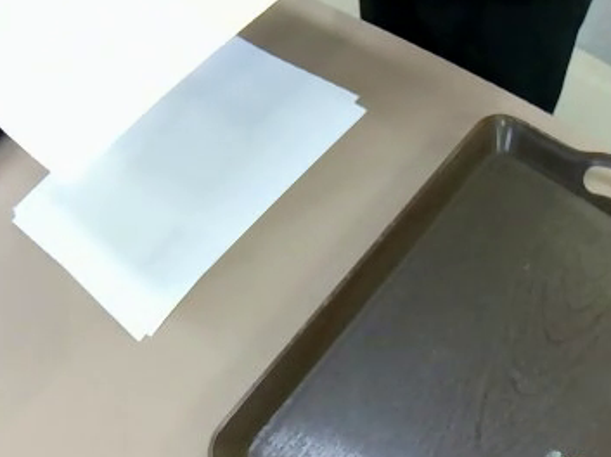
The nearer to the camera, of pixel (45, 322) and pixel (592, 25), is pixel (45, 322).
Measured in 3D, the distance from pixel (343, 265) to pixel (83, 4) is 266mm.
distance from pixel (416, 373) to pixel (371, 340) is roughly 39mm
